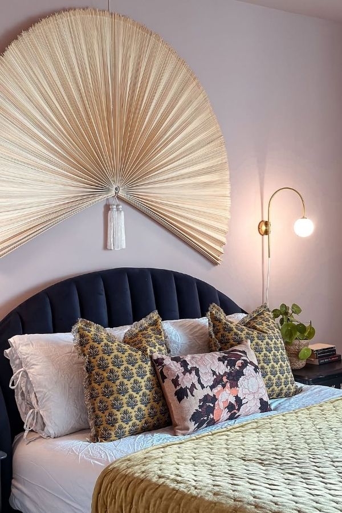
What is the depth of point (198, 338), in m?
2.934
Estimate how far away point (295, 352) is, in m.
3.492
